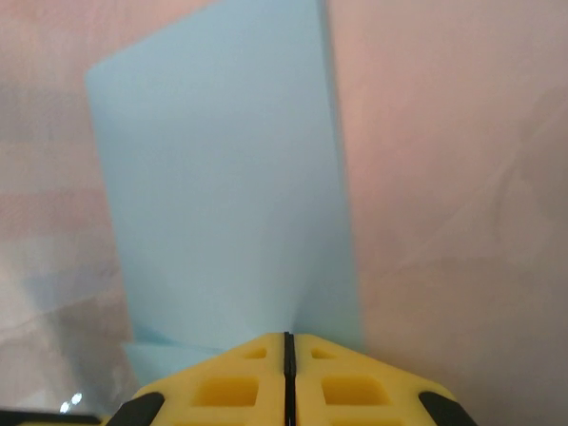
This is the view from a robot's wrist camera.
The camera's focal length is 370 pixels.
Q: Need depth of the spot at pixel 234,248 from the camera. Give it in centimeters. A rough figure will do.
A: About 11 cm.
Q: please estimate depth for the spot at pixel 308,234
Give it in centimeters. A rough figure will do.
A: About 9 cm.
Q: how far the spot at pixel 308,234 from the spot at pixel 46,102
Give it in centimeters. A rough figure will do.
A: About 15 cm.
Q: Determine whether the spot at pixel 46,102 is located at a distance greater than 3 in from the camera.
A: Yes.
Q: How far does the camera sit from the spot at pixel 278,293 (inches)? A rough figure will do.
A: About 4 in.
